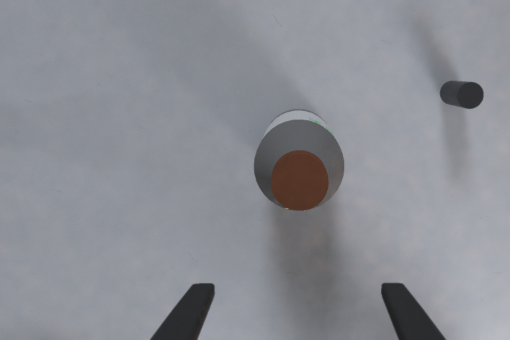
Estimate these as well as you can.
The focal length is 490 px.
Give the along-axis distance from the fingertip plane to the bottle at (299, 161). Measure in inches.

To be level with the bottle at (299, 161), the gripper must still advance 4.5 inches.

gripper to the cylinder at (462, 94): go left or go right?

Relative to my fingers, the cylinder at (462, 94) is on my right.

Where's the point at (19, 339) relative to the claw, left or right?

The point at (19, 339) is positioned to the gripper's left.

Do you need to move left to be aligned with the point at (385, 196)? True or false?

False

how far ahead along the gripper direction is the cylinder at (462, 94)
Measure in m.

To be level with the cylinder at (462, 94), the gripper must still advance 0.208 meters.

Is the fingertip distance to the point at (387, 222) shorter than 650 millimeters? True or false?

True

